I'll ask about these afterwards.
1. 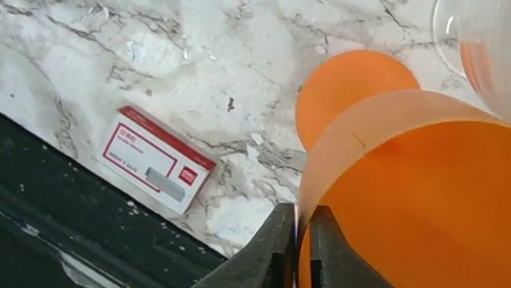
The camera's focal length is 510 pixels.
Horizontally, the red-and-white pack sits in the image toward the left.
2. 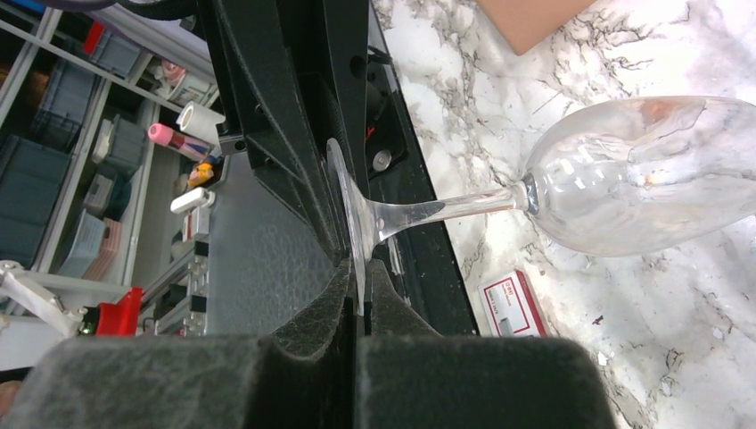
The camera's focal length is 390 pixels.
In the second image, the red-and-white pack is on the right.
